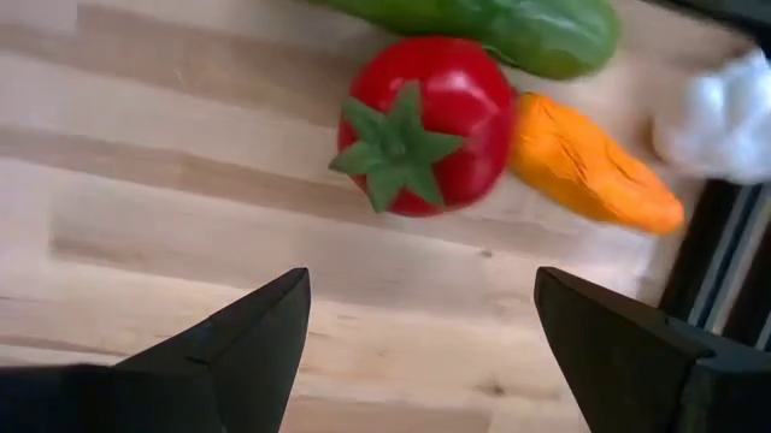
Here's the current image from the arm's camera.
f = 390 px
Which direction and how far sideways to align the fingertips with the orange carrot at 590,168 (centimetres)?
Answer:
7.9 to the right
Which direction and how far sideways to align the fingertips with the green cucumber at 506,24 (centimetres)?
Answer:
3.4 to the right
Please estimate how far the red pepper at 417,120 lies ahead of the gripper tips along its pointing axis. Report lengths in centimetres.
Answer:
3.4
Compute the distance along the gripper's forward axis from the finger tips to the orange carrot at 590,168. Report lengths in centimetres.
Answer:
7.8
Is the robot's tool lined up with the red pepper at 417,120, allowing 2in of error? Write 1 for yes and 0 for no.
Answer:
1
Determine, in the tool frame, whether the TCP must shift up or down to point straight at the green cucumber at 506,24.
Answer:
up
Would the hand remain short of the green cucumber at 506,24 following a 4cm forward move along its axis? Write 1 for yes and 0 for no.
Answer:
1
